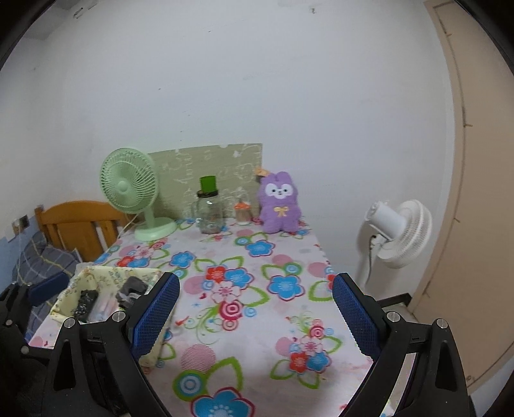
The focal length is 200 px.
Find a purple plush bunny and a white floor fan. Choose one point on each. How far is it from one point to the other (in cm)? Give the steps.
Purple plush bunny: pixel (281, 213), depth ≈ 62.4 cm
White floor fan: pixel (404, 229), depth ≈ 57.9 cm
Difference in the image plane ≈ 47.0 cm
Depth difference = 62.4 - 57.9 = 4.5 cm
Distance = √(difference in the image plane² + depth difference²) = √(47.0² + 4.5²) = 47.2 cm
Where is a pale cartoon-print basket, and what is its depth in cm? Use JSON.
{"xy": [100, 278], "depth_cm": 30.8}
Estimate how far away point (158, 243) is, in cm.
59.6
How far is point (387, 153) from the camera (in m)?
0.677
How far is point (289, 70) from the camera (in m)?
0.561
